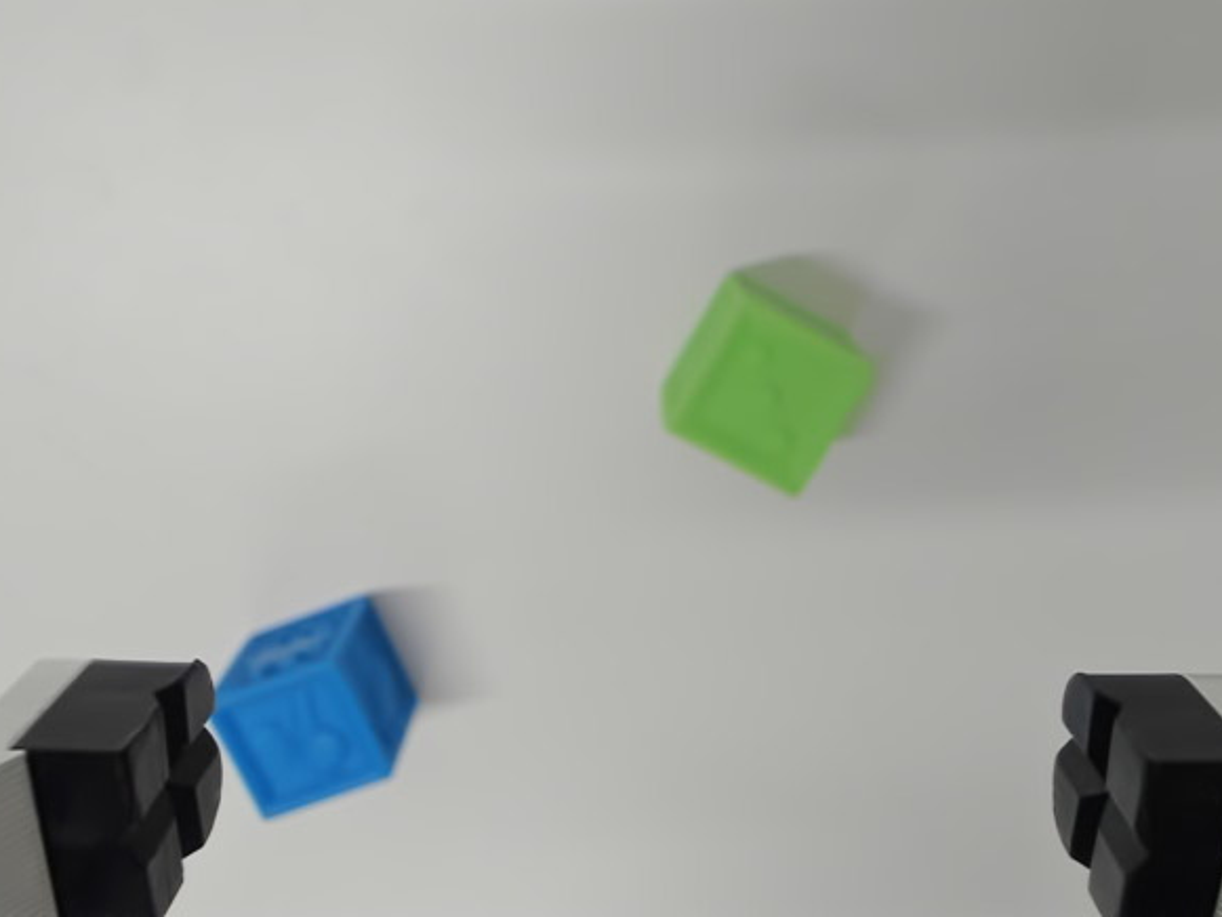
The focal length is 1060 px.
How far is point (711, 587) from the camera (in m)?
0.444
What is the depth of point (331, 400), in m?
0.420
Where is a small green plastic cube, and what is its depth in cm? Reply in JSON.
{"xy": [766, 381], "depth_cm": 36.4}
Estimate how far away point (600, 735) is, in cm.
46.2
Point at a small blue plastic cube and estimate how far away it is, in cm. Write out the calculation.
Position in the image: (312, 705)
Endpoints: (283, 626), (346, 791)
Size in pixels = sqrt((346 - 283)**2 + (791 - 626)**2) = 177 px
Real size ~ 7.1 cm
Depth = focal length * real size / size in pixels = 1060 * 7.1 / 177 = 42.5 cm
